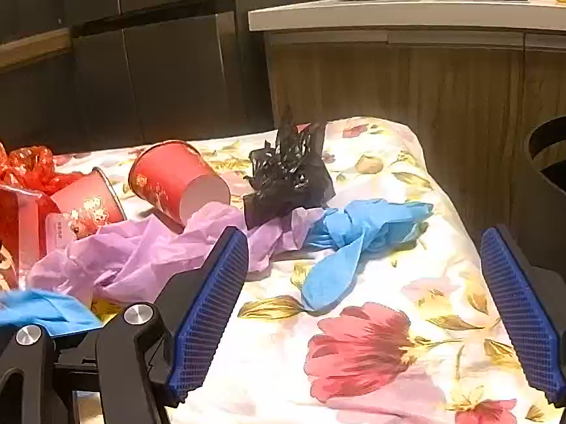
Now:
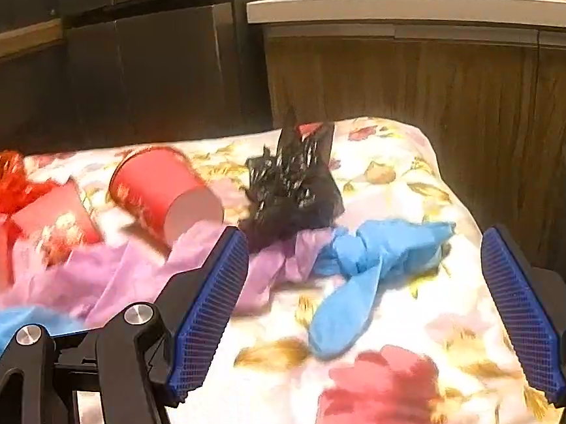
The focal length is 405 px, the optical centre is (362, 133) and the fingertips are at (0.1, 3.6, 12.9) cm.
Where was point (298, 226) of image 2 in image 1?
[293, 205]
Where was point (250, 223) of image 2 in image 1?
[252, 201]
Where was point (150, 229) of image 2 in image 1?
[166, 212]
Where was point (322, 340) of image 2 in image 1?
[312, 298]
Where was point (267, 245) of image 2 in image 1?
[267, 220]
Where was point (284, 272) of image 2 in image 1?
[282, 243]
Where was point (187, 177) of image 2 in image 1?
[198, 167]
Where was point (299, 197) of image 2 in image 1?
[294, 181]
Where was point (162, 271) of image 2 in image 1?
[179, 240]
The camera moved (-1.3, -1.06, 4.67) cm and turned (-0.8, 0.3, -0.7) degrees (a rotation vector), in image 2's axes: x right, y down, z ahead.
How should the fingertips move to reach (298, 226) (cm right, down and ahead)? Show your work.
Same point in image 1: (293, 205)
Lens distortion: small
Corrected for the turn = (293, 205) rotated by (0.8, -0.3, 0.7) degrees = (290, 198)
Parallax in y = 198 - 226 = -28 px
Pixels from centre = 198 - 133 = 65 px
Depth = (focal length * move down - pixels from centre * move ahead) / parallax = (405 * (-1.06) - 65 * 4.67) / (-28) = (-429.3 - 303.55) / (-28) = -732.85 / (-28) = 26.2 cm
Right of the camera ~ -4.3 cm
Down from the camera ~ 6.2 cm
From the fingertips = (right, down, depth) - fingertips = (-4.3, 6.2, 26.2) - (0.1, 3.6, 12.9) = (-4.4, 2.6, 13.3) cm
Between the fingers? no
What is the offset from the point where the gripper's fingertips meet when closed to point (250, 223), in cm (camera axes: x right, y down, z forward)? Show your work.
Same point in image 1: (252, 201)
Lens distortion: small
Corrected for the turn = (252, 201) rotated by (0.8, -0.3, 0.7) degrees = (249, 194)
Parallax in y = 194 - 223 = -29 px
Pixels from centre = 194 - 133 = 61 px
Depth = (focal length * move down - pixels from centre * move ahead) / parallax = (405 * (-1.06) - 61 * 4.67) / (-29) = (-429.3 - 284.87) / (-29) = -714.17 / (-29) = 24.6 cm
Right of the camera ~ -7.2 cm
Down from the camera ~ 5.7 cm
From the fingertips = (right, down, depth) - fingertips = (-7.2, 5.7, 24.6) - (0.1, 3.6, 12.9) = (-7.3, 2.1, 11.7) cm
Between the fingers? no
